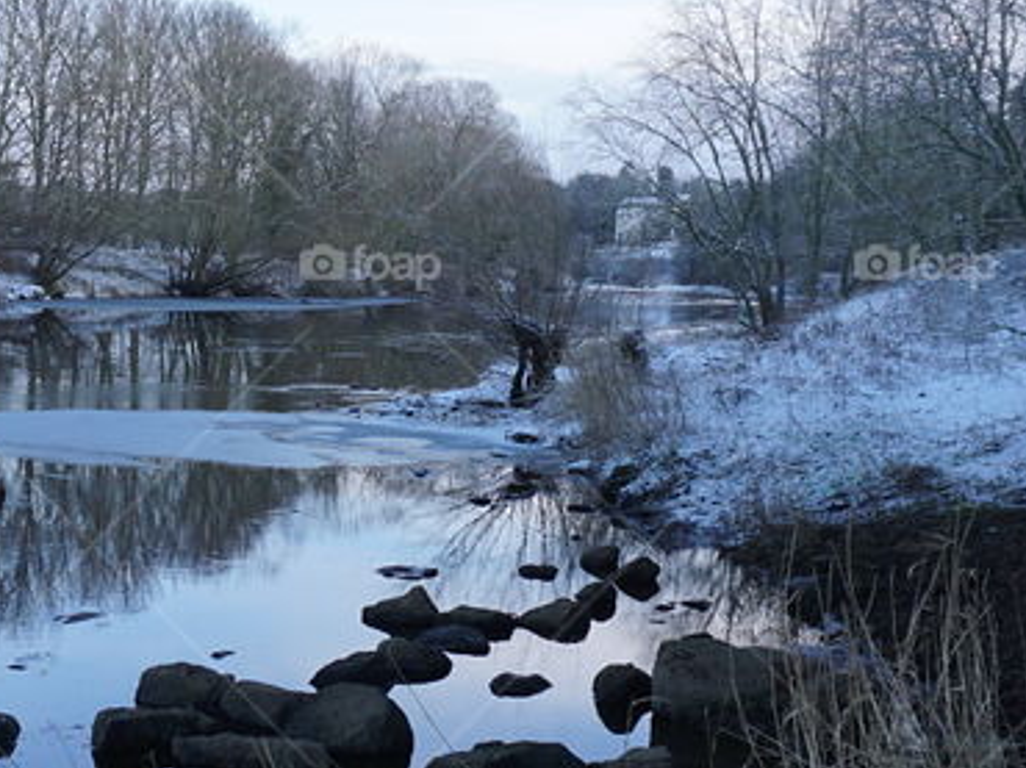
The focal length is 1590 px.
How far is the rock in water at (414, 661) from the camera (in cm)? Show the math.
Opposite edges: (377, 654), (450, 657)
Actual size ~ 34.1 cm
Size in pixels = sqrt((450 - 377)**2 + (657 - 654)**2) = 73 px
Depth = focal length * actual size / size in pixels = 1590 * 34.1 / 73 = 742.7 cm
